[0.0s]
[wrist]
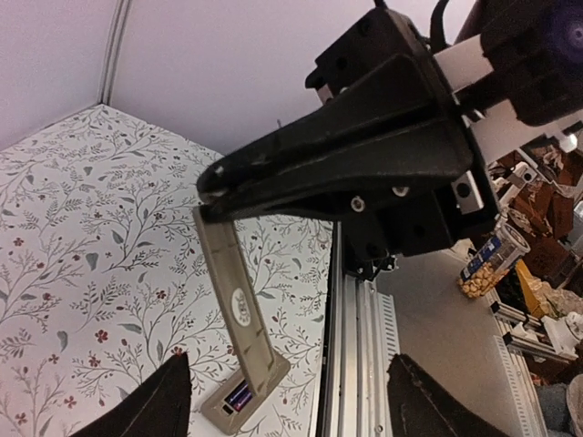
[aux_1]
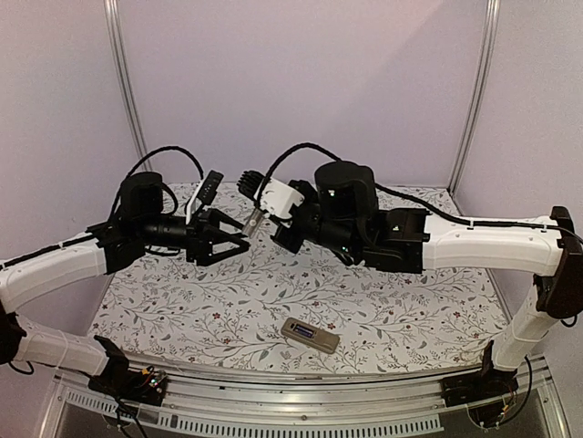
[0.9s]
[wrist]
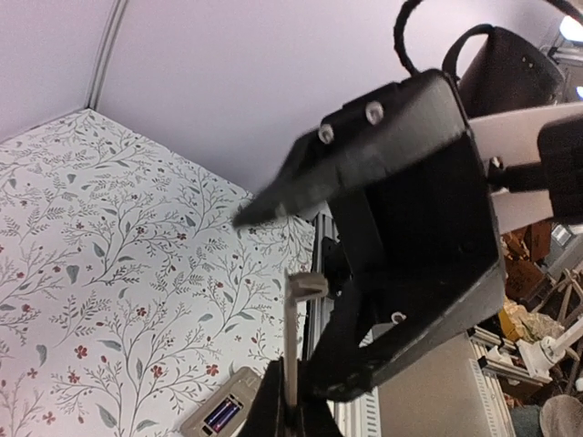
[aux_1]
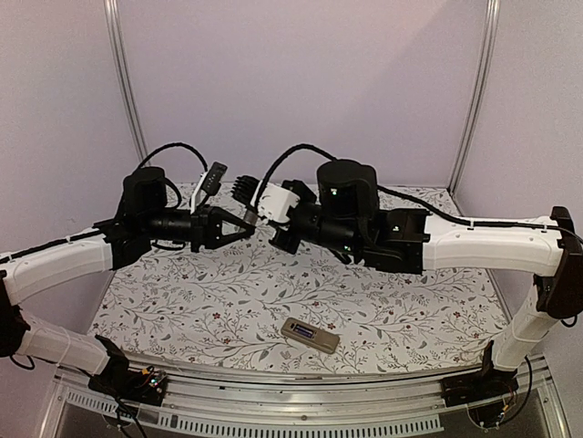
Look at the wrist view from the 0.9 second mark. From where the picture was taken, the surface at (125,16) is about 24.8 inches away.
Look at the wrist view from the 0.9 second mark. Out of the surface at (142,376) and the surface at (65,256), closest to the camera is the surface at (142,376).
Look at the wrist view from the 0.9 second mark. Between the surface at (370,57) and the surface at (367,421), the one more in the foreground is the surface at (367,421).
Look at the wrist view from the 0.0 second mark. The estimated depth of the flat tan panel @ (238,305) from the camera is 3.1 inches.
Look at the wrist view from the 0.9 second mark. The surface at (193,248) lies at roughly 20.5 inches from the camera.
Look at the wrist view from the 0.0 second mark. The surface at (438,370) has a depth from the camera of 18.5 inches.
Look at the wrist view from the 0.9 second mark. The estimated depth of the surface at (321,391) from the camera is 2.8 inches.
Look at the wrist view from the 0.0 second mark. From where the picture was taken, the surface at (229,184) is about 3.0 inches away.
